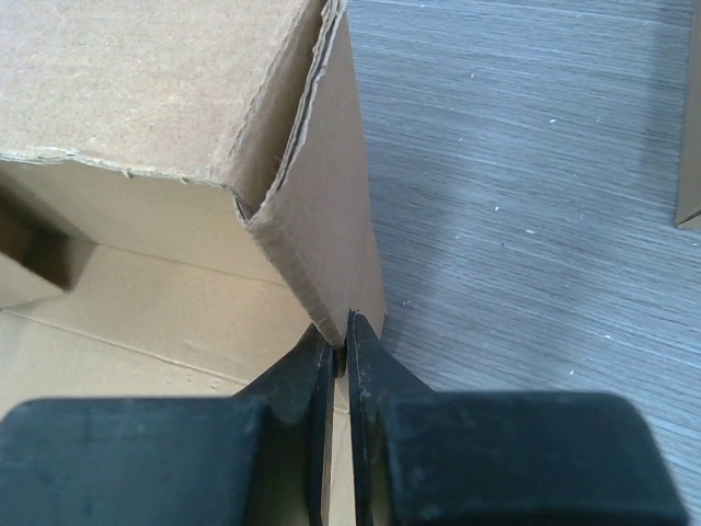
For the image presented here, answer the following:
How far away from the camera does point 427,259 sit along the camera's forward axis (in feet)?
0.795

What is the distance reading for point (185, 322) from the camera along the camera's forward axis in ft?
0.873

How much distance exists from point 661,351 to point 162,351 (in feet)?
0.891

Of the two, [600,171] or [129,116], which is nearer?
[129,116]

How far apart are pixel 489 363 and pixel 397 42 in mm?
202

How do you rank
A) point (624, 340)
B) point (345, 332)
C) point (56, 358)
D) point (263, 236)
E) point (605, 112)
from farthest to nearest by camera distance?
point (56, 358), point (605, 112), point (624, 340), point (345, 332), point (263, 236)

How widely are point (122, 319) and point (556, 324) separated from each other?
0.845ft

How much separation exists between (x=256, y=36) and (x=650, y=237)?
220 millimetres

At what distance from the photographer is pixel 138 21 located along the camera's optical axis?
90 millimetres

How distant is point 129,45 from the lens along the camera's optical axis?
0.087 m

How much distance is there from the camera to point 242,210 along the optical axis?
0.227 ft

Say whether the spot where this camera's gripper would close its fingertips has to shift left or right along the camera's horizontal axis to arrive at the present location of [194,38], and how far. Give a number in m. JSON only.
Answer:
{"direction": "left", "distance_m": 0.027}

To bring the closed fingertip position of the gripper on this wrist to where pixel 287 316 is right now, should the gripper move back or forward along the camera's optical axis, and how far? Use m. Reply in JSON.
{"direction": "forward", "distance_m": 0.106}

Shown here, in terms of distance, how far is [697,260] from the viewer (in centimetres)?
20.8

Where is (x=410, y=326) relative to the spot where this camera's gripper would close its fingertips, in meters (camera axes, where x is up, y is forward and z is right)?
(-0.014, 0.089, 0.038)

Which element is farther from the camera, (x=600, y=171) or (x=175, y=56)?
(x=600, y=171)

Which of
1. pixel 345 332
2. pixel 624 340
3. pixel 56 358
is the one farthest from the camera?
pixel 56 358

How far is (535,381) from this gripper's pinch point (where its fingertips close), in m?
0.127

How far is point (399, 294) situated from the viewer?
0.243 m

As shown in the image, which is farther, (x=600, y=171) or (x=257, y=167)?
(x=600, y=171)

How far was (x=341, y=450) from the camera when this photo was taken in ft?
0.762

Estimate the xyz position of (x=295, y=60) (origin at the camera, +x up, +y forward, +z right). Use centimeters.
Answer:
(3.9, 8.0, -0.9)

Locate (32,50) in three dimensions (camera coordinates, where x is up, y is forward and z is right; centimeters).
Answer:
(4.7, 9.2, -6.8)

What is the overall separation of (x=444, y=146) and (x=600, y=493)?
24.1 centimetres

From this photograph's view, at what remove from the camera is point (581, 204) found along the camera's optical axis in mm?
226

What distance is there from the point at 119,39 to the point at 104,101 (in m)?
0.017

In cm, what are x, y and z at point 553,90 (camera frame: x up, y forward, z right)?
(10.0, 24.0, 11.8)
